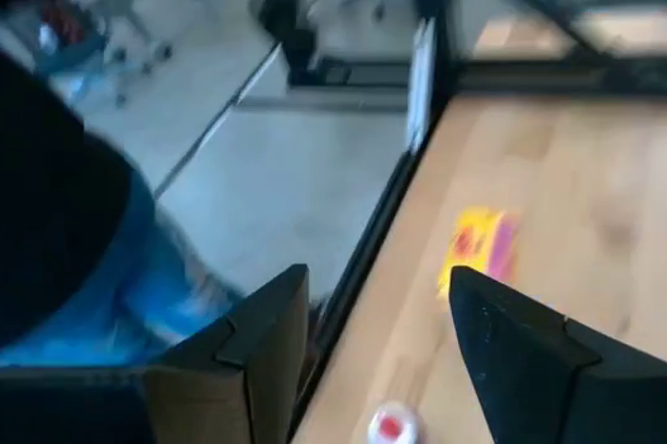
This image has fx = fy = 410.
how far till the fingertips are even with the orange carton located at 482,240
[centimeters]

16

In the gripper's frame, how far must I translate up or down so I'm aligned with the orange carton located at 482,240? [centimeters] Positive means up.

-6

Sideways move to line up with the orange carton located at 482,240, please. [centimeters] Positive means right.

8

